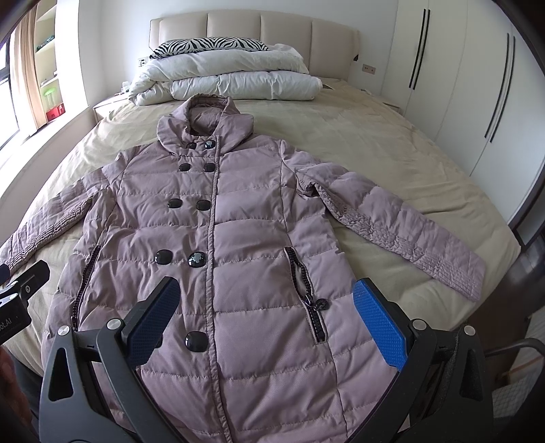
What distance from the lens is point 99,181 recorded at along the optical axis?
37.1 cm

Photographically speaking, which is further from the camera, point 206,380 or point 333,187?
point 333,187

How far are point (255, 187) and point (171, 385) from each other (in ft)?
1.113

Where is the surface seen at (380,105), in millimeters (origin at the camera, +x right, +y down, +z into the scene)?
(728, -724, 1057)

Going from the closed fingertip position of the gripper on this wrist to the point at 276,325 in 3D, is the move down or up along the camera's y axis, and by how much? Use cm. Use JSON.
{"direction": "down", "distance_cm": 8.5}

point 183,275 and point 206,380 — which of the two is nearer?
point 206,380

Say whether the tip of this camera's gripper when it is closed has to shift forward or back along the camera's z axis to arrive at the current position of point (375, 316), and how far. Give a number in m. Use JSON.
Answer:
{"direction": "back", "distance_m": 0.049}

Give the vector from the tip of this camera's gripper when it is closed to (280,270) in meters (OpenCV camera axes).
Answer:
(0.018, 0.032, 0.146)

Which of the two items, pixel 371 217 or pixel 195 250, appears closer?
pixel 195 250

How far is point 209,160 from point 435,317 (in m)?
0.548

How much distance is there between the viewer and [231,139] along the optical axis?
1.587 ft

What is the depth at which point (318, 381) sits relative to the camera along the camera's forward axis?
0.176 metres

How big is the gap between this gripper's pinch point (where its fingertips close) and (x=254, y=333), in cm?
12.4

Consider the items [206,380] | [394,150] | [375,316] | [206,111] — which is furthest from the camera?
[394,150]

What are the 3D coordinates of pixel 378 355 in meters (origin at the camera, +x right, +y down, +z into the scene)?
(0.133, 0.162, 0.186)

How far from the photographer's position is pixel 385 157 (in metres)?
0.572

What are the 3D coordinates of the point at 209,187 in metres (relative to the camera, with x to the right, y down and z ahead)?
(-0.108, -0.061, 0.391)

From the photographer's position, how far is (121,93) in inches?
53.07

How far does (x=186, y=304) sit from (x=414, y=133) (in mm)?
1161

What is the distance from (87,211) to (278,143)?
0.468 metres

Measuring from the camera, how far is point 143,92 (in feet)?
2.516

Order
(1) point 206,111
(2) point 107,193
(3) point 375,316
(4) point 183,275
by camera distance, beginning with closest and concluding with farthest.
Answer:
1. (3) point 375,316
2. (4) point 183,275
3. (2) point 107,193
4. (1) point 206,111

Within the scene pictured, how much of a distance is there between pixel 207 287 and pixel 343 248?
8.63 inches

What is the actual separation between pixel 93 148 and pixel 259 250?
2.220 ft

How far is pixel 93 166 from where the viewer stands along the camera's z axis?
43.7 centimetres

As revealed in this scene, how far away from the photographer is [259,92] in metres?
0.840

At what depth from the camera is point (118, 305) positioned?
0.700 ft
